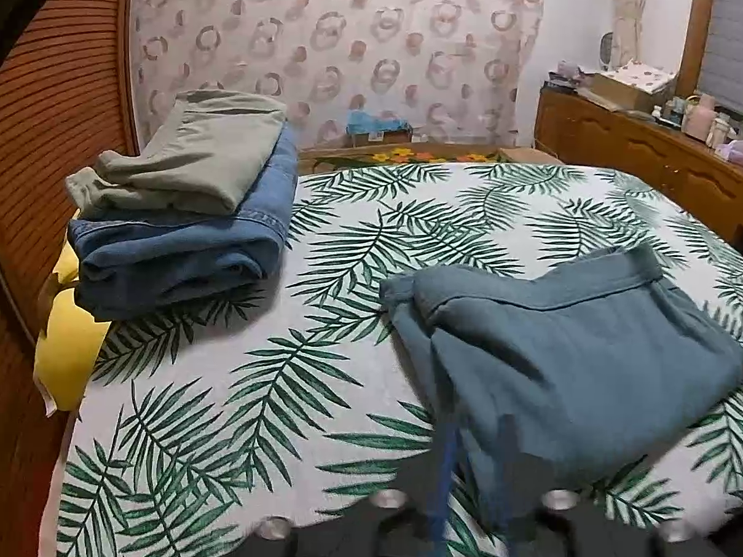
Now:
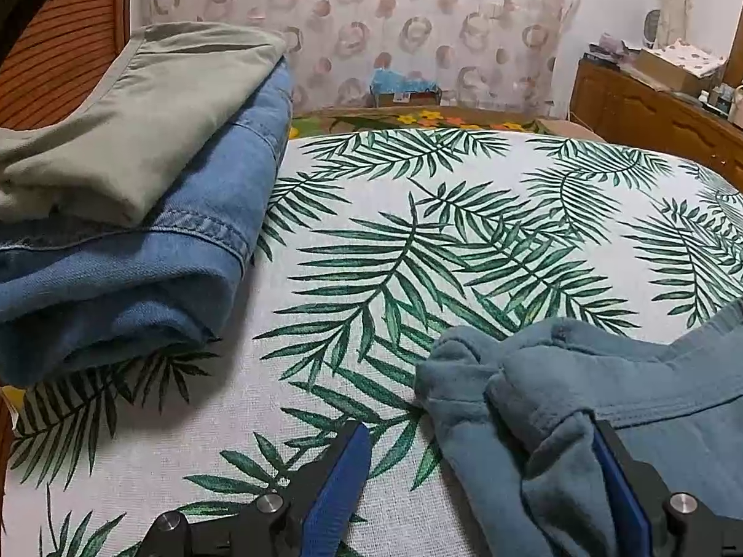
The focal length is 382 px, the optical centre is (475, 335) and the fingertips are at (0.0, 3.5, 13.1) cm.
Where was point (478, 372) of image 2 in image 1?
[407, 278]
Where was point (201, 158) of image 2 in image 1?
[255, 184]
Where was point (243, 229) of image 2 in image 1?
[283, 223]
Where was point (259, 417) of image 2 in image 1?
[291, 321]
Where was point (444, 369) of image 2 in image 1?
[392, 279]
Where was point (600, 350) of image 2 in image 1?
[482, 274]
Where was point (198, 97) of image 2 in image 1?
[251, 147]
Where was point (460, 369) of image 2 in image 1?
[400, 278]
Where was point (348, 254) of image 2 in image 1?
[340, 244]
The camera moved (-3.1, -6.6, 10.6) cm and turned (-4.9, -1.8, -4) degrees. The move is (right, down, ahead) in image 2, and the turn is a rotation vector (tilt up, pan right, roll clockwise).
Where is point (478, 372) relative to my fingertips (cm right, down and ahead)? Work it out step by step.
In image 1: (407, 278)
Lens distortion: small
With the camera's turn undone = (407, 278) rotated by (4.9, 1.8, 4) degrees = (424, 240)
Disparity in y = 240 - 372 = -132 px
Pixels from centre = 240 - 335 = -95 px
Depth = (focal length * move down - pixels from centre * move ahead) / disparity = (382 * (-6.6) - (-95) * 10.6) / (-132) = (-2521.2 - (-1007)) / (-132) = -1514.2 / (-132) = 11.5 cm
Right of the camera = (x - centre x) * depth / focal length = (478 - 475) * 11.5 / 382 = 0.1 cm
Down from the camera = (y - centre y) * depth / focal length = (372 - 335) * 11.5 / 382 = 1.1 cm
Offset = (right, down, depth) - fingertips = (0.1, 1.1, 11.5) - (0.0, 3.5, 13.1) = (0.1, -2.4, -1.6) cm
Between the fingers? no
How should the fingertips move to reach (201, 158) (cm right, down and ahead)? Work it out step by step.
In image 1: (255, 184)
Lens distortion: too large to triangulate
Depth by eye: about 11.3 cm
Right of the camera: about -11.2 cm
Down from the camera: about -7.2 cm
Offset = (right, down, depth) - fingertips = (-11.2, -7.2, 11.3) - (0.0, 3.5, 13.1) = (-11.2, -10.7, -1.8) cm
Between the fingers? no
